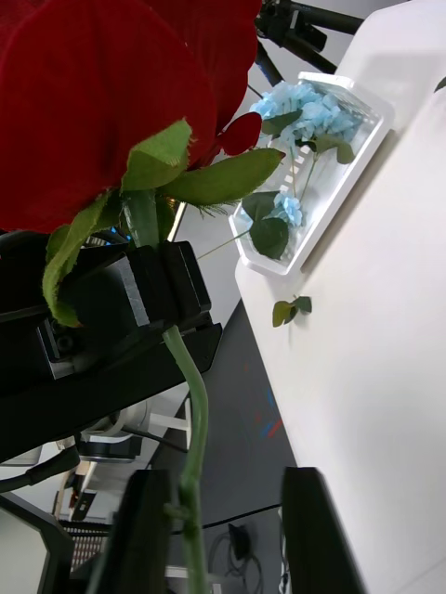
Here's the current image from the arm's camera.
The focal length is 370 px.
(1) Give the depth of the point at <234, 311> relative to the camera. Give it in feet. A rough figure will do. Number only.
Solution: 10
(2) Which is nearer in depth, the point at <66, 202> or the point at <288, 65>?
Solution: point at <66, 202>
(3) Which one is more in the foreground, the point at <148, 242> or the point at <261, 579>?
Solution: point at <148, 242>
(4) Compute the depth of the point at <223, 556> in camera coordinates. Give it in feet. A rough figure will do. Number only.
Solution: 7
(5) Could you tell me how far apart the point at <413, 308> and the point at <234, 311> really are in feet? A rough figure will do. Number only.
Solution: 8
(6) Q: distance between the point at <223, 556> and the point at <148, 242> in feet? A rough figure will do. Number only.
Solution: 8
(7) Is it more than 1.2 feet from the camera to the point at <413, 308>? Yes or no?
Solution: Yes
